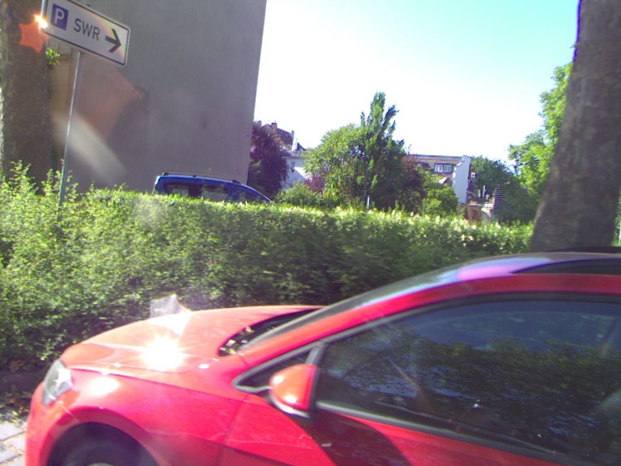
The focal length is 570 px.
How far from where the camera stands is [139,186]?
67.9 ft

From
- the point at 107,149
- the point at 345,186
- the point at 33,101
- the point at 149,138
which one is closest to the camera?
the point at 33,101

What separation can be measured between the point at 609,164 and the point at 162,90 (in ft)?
63.2

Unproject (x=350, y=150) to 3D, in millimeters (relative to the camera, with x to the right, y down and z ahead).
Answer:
(2702, -5767, 42252)

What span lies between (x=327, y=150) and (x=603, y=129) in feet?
129

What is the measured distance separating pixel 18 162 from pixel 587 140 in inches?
228

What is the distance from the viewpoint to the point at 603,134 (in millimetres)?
4369

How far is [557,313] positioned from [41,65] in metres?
6.58

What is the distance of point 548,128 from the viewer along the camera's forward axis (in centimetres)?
4751

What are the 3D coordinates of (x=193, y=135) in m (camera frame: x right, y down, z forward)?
(-4.98, -3.95, 23.60)

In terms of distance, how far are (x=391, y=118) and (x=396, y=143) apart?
251 centimetres

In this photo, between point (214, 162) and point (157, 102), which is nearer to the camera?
point (157, 102)

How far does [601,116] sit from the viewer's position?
4351 millimetres

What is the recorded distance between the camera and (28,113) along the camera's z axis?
21.1 ft

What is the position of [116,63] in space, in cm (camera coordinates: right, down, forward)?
(-215, -182, 605)

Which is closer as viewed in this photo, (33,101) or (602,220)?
(602,220)

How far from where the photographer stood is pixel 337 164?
1688 inches

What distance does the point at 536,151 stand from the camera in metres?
47.7

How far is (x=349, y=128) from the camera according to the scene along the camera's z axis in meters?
45.2

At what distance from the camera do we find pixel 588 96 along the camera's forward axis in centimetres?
442

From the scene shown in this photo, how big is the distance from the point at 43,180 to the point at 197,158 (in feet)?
58.2

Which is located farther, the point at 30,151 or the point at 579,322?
the point at 30,151

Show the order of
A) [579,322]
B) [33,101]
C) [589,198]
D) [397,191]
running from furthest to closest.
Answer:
[397,191] > [33,101] > [589,198] > [579,322]
